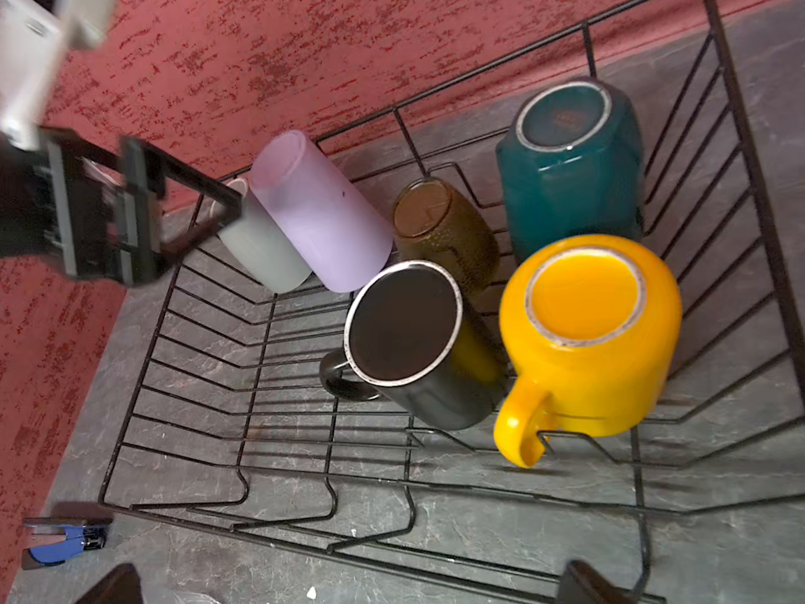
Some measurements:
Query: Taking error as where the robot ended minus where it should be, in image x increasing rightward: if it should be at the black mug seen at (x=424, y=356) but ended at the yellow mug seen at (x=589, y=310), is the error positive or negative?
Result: positive
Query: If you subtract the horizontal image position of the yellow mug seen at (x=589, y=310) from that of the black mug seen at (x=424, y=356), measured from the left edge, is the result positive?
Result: no
